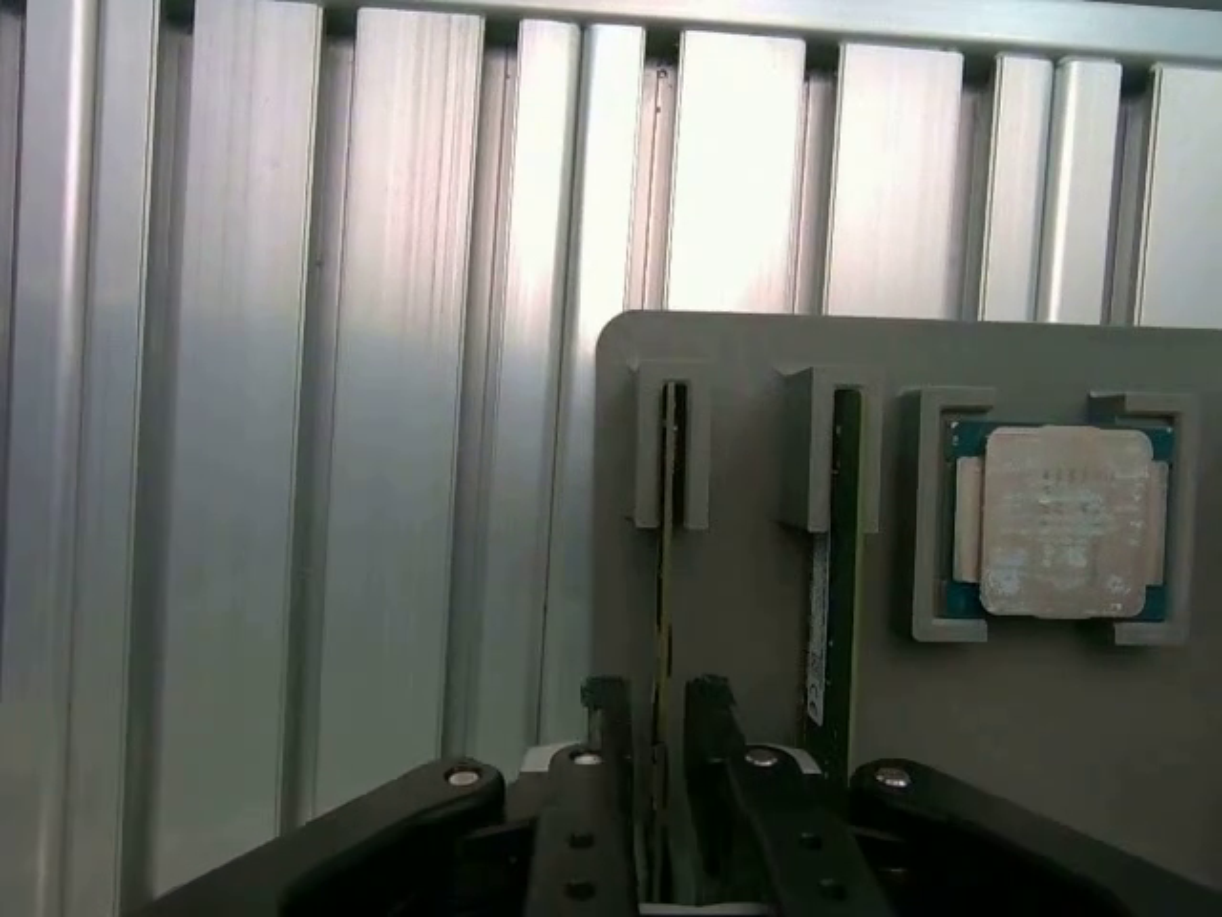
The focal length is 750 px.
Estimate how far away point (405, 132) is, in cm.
18.6
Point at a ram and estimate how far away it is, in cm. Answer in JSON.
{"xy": [665, 554], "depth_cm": 15.6}
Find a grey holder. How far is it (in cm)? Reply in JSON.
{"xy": [747, 631], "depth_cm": 18.0}
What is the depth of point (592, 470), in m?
0.19
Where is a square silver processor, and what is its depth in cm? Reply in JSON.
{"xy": [1062, 522], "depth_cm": 16.8}
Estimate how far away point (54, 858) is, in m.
0.19
